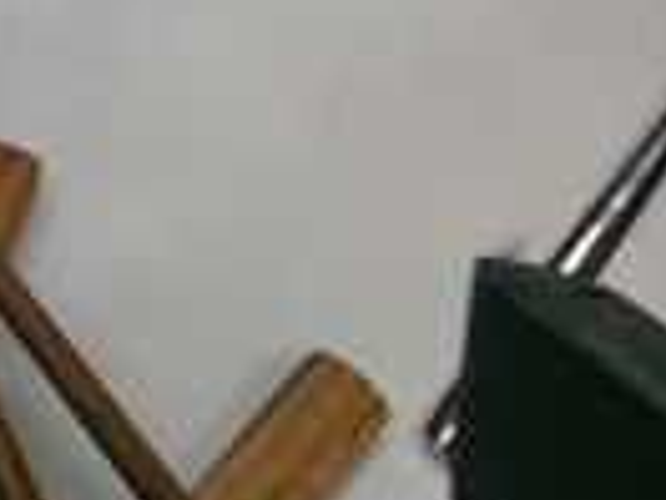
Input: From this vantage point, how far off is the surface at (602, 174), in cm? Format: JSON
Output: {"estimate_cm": 23.1}
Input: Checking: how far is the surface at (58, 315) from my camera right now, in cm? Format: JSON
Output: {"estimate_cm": 18.2}
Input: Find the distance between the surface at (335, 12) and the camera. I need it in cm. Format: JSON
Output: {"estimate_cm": 23.2}
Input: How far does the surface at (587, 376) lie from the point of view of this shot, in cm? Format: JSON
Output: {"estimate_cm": 8.7}
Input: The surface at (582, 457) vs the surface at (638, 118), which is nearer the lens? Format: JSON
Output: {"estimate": "surface at (582, 457)"}
